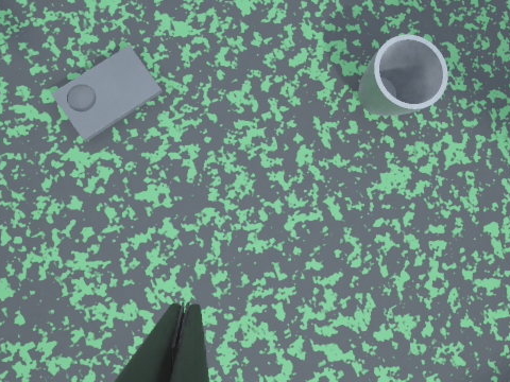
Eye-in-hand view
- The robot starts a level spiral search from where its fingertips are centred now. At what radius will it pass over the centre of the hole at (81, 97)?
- 0.16 meters
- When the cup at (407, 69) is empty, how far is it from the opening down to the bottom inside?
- 0.05 meters
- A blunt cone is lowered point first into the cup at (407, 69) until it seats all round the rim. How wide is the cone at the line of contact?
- 0.05 meters
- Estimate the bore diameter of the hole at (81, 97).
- 0.02 meters
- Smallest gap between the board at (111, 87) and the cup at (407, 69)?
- 0.17 meters
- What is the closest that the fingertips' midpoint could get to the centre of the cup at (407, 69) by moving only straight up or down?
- 0.24 meters
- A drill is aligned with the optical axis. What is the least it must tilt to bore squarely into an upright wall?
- 77 degrees
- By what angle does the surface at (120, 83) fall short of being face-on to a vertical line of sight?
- 0 degrees
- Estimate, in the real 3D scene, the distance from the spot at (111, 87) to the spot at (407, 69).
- 0.25 meters
